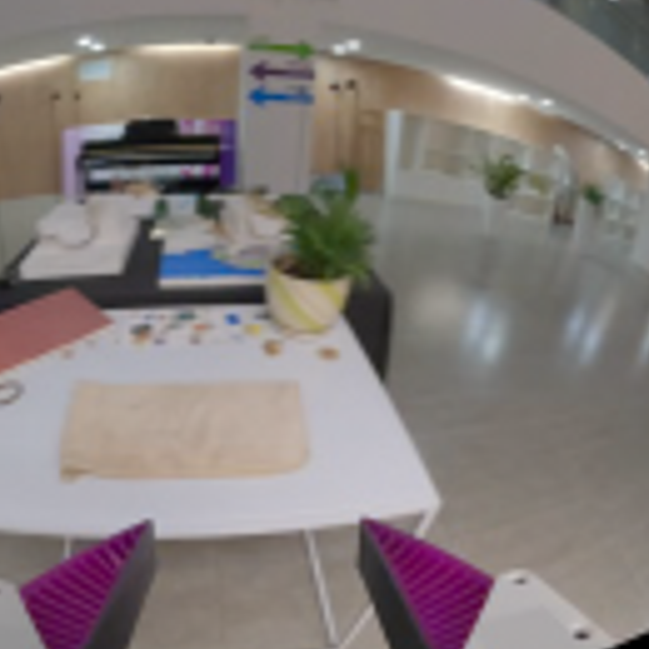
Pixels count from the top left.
1. Compute the depth of pixel <566, 142> in camera coordinates. I need it in meters.
6.55
2. What's farther from the viewpoint: pixel <272, 351> or pixel <591, 356>?
pixel <591, 356>
3. What's the distance to pixel <561, 302> from the camera position? I need it in meters.
3.74
4. How far does pixel <2, 52> sit from pixel <566, 142>? I need it in meters.
8.51
5. Estimate how far from the lens pixel <2, 52> is. I need it in meters.
2.84
6. How far is pixel <197, 7> from me, looking through this camera? I need it in meters.
2.83
